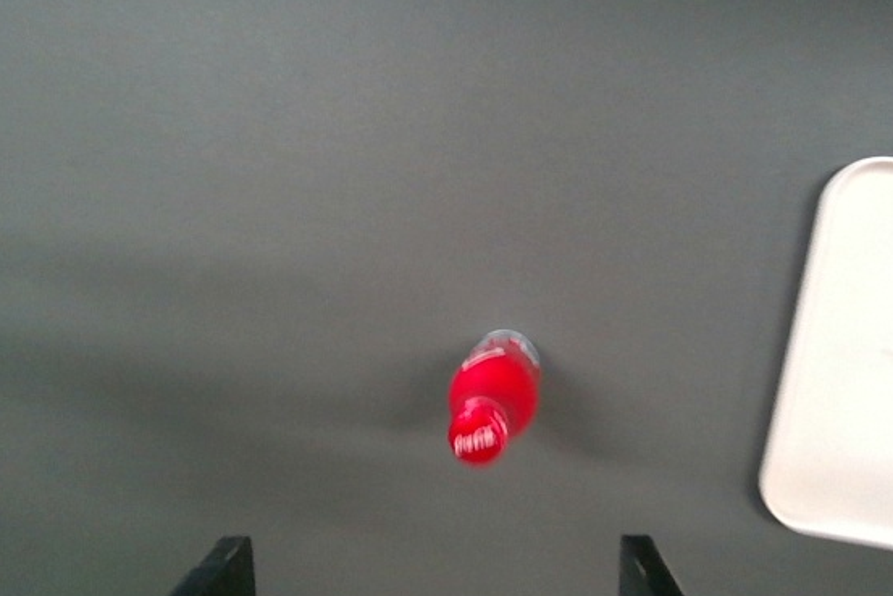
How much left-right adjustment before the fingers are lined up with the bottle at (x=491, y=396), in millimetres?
20 millimetres to the right
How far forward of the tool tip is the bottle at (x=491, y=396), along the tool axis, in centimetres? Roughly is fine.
17 centimetres
